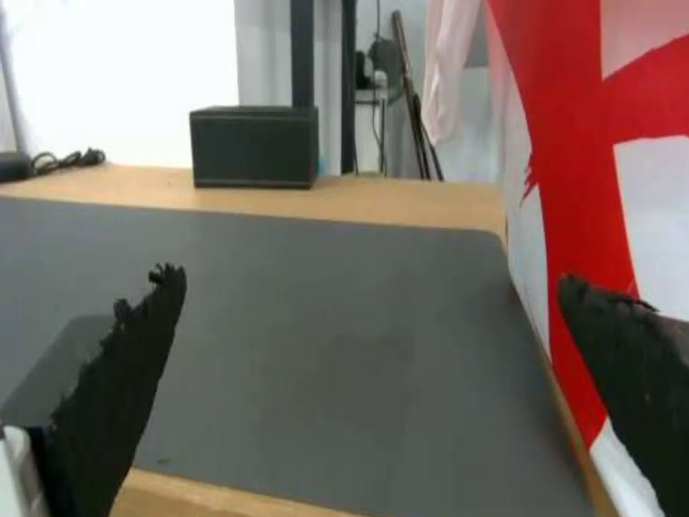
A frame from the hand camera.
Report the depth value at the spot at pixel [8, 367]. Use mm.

About 326 mm.

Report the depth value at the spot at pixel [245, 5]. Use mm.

About 895 mm.

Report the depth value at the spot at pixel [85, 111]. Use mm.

About 954 mm.

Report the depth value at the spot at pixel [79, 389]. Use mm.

About 82 mm.

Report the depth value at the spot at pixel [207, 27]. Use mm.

About 861 mm.

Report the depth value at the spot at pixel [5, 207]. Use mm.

About 653 mm.

